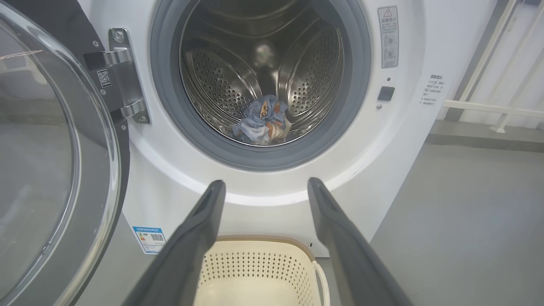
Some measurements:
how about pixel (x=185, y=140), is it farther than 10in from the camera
yes
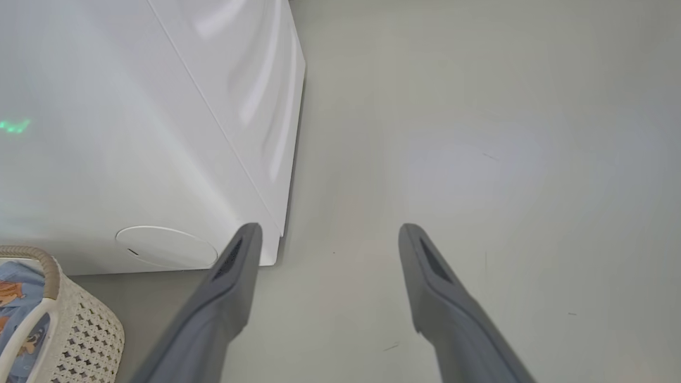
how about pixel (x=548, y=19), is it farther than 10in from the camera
yes
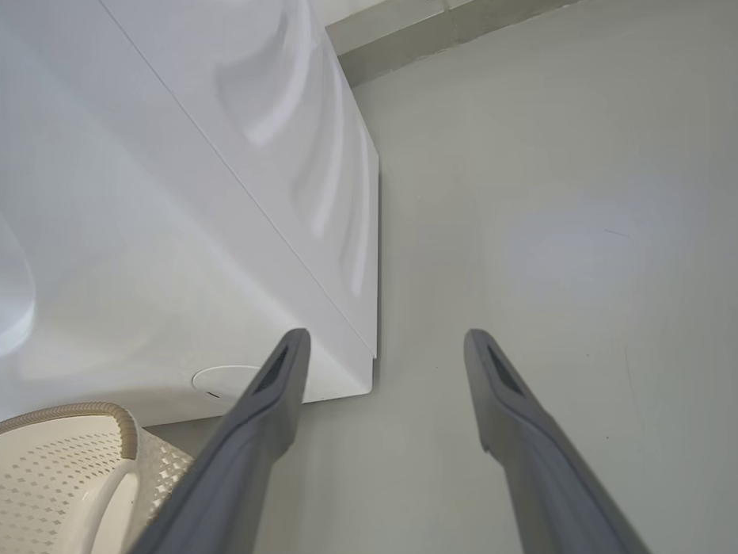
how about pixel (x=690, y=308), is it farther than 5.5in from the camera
yes
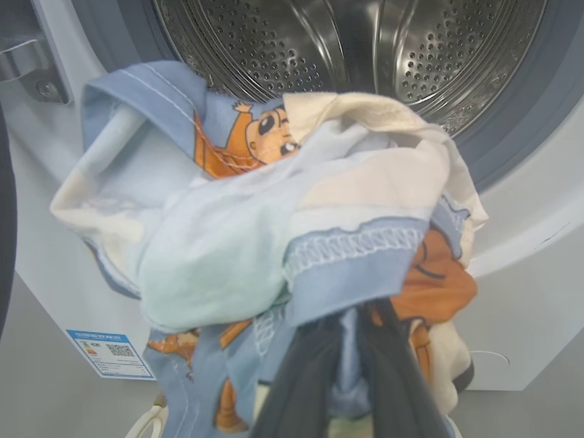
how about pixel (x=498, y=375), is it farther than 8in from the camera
yes
